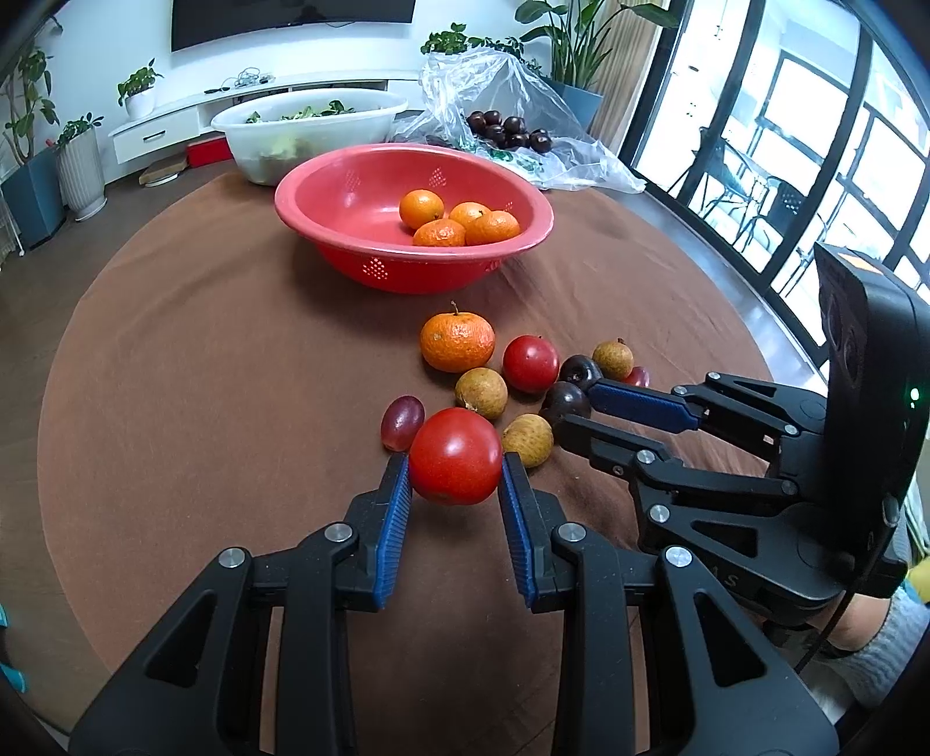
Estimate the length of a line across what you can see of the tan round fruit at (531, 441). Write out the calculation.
True size ≈ 2.5 cm
Opposite edges: (509, 424), (550, 455)
Size in the image = √((550 − 509)² + (455 − 424)²) = 51 px
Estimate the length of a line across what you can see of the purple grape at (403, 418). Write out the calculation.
True size ≈ 2.8 cm
Opposite edges: (386, 450), (415, 397)
Size in the image = √((415 − 386)² + (450 − 397)²) = 60 px
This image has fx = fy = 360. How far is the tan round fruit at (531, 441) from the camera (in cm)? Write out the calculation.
Depth = focal length × true size / size in the image = 360 × 2.5 / 51 = 17.6 cm
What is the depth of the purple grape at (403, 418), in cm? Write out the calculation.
Depth = focal length × true size / size in the image = 360 × 2.8 / 60 = 16.8 cm
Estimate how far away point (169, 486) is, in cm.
13.0
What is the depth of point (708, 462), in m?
0.192
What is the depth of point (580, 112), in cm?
169.0
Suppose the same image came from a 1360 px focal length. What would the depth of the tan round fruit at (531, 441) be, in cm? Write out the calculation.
Depth = focal length × true size / size in the image = 1360 × 2.5 / 51 = 66.7 cm
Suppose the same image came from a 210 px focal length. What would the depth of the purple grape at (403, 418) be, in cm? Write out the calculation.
Depth = focal length × true size / size in the image = 210 × 2.8 / 60 = 9.8 cm
